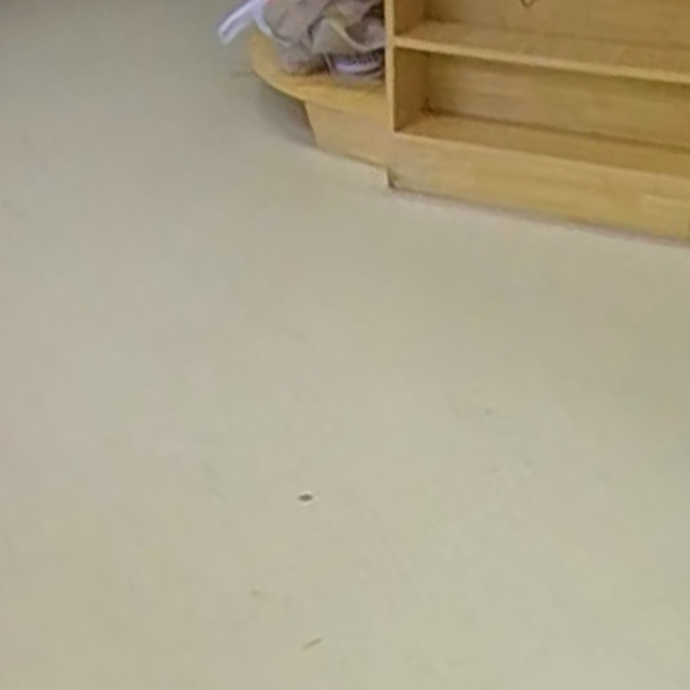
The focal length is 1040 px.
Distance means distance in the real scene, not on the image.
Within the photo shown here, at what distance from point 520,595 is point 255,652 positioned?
28.8 centimetres

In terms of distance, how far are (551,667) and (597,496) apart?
30.1 centimetres

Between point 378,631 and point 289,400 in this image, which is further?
point 289,400

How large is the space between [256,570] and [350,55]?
144.9 centimetres

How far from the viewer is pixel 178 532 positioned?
1.22 m

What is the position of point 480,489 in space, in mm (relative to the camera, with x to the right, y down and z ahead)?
(170, 180, 1303)

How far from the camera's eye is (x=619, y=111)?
1756 millimetres

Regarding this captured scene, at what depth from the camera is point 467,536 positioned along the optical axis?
121.4 cm

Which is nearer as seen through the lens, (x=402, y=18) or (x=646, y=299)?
(x=646, y=299)

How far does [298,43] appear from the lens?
244.2 cm

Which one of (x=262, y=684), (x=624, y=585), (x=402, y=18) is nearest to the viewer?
(x=262, y=684)

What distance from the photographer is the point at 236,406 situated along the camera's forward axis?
168.1cm

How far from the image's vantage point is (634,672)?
1.03 metres

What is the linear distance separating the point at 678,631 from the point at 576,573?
13.6cm

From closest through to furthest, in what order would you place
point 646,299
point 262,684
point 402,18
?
point 262,684
point 646,299
point 402,18

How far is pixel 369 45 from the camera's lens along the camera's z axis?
2.27 metres

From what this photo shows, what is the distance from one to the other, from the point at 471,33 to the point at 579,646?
1.16m

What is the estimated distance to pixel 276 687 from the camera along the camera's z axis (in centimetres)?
103.0

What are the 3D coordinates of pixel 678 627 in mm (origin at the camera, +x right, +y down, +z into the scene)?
(345, 291, 1072)

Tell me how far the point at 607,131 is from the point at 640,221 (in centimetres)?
16.8

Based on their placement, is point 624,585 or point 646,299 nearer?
point 624,585

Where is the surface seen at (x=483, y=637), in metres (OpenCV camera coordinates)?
(0.143, 0.299, 1.079)

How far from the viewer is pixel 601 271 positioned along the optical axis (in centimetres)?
174.6
